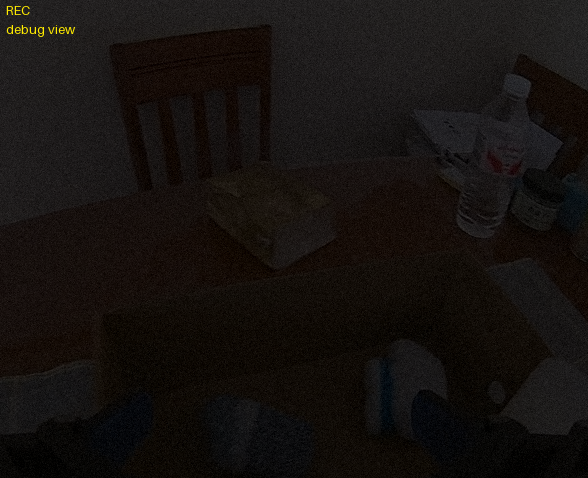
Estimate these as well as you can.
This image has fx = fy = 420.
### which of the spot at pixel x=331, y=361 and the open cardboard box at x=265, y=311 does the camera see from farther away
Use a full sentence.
Of the spot at pixel x=331, y=361 and the open cardboard box at x=265, y=311, the one sitting further away is the spot at pixel x=331, y=361.

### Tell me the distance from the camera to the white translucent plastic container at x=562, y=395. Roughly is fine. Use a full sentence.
The white translucent plastic container at x=562, y=395 has a depth from the camera of 0.16 metres.

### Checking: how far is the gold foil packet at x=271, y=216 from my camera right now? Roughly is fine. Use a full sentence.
The gold foil packet at x=271, y=216 is at a depth of 0.42 metres.

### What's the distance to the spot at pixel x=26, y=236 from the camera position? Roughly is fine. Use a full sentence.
From the viewpoint of this photo, the spot at pixel x=26, y=236 is 0.46 metres away.

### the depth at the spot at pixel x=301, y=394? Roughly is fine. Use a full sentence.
The range from the camera to the spot at pixel x=301, y=394 is 0.32 metres.

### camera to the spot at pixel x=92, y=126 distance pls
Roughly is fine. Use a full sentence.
Judging by eye, the spot at pixel x=92, y=126 is 0.92 metres from the camera.

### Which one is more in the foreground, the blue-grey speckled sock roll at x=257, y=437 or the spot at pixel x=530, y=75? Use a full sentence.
Between the blue-grey speckled sock roll at x=257, y=437 and the spot at pixel x=530, y=75, the one more in the foreground is the blue-grey speckled sock roll at x=257, y=437.

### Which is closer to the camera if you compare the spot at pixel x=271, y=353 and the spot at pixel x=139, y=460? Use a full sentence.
Between the spot at pixel x=271, y=353 and the spot at pixel x=139, y=460, the lens is nearest to the spot at pixel x=139, y=460.

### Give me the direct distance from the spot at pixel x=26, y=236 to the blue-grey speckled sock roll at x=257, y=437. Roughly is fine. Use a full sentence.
The Euclidean distance from the spot at pixel x=26, y=236 to the blue-grey speckled sock roll at x=257, y=437 measures 0.41 metres.

